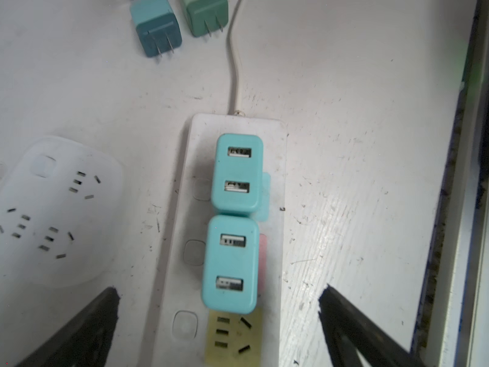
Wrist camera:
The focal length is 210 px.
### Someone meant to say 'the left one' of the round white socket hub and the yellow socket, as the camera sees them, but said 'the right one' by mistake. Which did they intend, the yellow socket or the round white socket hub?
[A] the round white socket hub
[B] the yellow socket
A

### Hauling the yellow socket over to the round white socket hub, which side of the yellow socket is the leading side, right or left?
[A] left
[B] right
A

